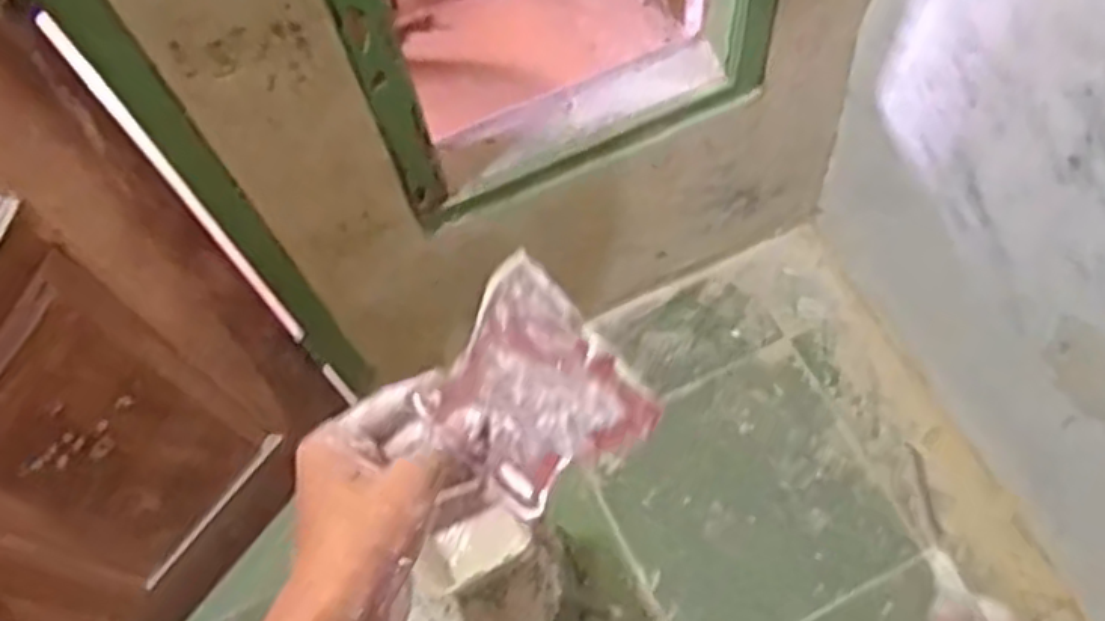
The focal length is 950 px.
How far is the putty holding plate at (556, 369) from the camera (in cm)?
51.5
